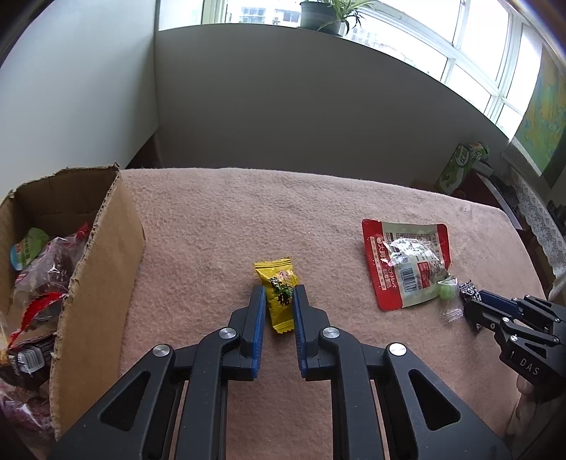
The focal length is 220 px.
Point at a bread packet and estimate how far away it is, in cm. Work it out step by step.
Pixel: (278, 275)
Opposite edges: (272, 260), (293, 328)
Span in pixels = √((293 - 272)² + (328 - 260)²) = 71 px
Physical span ≈ 4.3 cm
Distance from the camera = focal length × physical span / span in pixels = 220 × 4.3 / 71 = 13.3 cm
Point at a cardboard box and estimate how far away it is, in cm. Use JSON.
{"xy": [109, 286], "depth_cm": 8.3}
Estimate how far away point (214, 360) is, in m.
0.062
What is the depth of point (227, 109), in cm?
53.9
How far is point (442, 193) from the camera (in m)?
0.748
